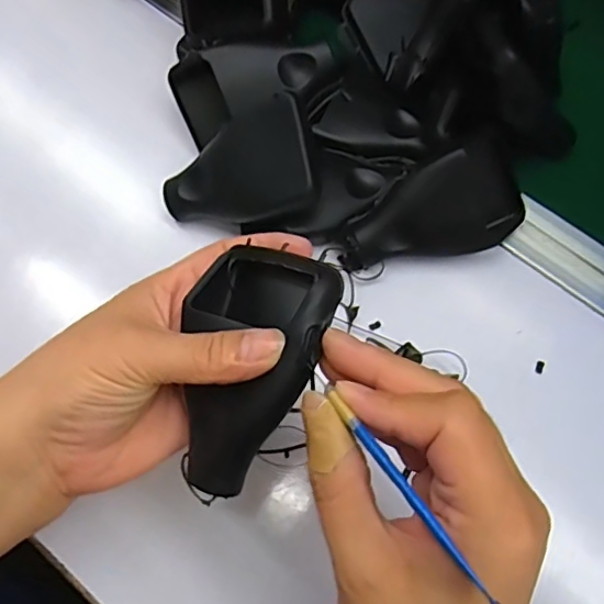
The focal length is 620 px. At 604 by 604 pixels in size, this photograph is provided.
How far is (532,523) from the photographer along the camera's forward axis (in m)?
0.191

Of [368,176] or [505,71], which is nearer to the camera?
[505,71]

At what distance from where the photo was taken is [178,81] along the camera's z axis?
38.7 cm

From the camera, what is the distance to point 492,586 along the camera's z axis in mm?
187

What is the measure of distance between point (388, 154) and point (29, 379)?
0.249m

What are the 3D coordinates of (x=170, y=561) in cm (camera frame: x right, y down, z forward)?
(-6.8, 13.5, 32.1)

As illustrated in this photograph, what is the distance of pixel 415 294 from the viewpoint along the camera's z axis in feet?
1.221

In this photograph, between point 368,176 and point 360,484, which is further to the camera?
point 368,176

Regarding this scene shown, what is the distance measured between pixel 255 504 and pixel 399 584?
144mm

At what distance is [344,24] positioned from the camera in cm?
41.0

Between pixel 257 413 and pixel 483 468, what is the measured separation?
0.093m

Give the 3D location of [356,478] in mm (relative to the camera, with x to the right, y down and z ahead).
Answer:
(19, 60, 210)

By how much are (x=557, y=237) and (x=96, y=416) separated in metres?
0.295

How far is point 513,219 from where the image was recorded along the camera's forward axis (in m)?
0.370

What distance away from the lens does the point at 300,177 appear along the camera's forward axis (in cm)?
33.0

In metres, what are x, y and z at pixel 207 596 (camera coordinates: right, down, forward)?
(-0.049, 0.151, 0.316)

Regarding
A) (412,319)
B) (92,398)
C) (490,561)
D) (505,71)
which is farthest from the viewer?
(412,319)

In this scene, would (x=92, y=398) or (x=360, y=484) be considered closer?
(x=360, y=484)

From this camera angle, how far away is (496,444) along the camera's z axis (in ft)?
0.641

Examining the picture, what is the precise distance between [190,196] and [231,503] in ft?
0.581

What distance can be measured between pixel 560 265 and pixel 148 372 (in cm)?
26.6

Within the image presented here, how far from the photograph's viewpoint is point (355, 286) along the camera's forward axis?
367 millimetres

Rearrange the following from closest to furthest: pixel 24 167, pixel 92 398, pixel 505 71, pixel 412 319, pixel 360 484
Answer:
1. pixel 360 484
2. pixel 92 398
3. pixel 505 71
4. pixel 412 319
5. pixel 24 167
